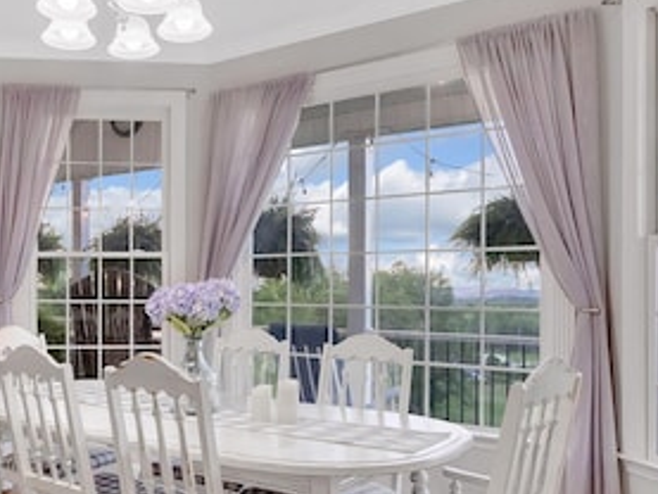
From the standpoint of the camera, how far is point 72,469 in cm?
232

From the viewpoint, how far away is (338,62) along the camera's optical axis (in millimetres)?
4306

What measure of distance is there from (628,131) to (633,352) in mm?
945

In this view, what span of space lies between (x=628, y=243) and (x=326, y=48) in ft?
6.21

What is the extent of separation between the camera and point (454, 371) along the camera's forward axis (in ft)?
13.2

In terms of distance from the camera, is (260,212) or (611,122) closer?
(611,122)

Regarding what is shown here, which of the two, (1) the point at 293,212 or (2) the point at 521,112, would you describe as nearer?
(2) the point at 521,112

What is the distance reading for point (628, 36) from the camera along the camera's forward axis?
11.7ft

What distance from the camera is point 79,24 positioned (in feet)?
7.95

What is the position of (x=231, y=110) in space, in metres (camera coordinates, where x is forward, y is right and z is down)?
(4.50, -0.61, -0.82)

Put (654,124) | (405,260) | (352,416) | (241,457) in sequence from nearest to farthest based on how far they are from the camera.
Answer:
(241,457) → (352,416) → (654,124) → (405,260)

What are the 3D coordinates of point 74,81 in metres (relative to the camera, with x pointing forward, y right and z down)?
(4.48, -1.60, -1.04)

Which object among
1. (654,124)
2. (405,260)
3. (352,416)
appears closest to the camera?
(352,416)

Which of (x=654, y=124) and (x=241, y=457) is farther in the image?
(x=654, y=124)

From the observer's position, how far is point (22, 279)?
426 cm

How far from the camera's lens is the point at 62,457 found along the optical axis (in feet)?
7.75

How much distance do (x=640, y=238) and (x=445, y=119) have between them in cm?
113

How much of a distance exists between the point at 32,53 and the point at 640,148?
331cm

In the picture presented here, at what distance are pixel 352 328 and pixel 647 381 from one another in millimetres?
1455

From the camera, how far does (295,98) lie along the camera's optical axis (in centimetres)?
435

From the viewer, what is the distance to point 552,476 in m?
2.24

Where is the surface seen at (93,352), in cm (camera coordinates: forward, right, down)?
(452, -152, 68)

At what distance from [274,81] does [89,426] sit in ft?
8.45
